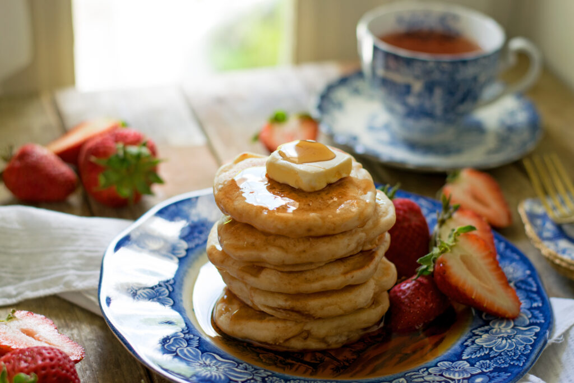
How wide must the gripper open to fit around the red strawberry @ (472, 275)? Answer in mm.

29 mm

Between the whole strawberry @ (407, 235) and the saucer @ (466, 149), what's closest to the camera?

the whole strawberry

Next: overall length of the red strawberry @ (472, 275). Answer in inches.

2.0 in

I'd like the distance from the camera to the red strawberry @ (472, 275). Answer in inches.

17.3 in

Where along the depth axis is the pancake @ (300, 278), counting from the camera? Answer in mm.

407 mm

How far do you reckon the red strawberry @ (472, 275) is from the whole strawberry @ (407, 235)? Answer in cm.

4.3 cm

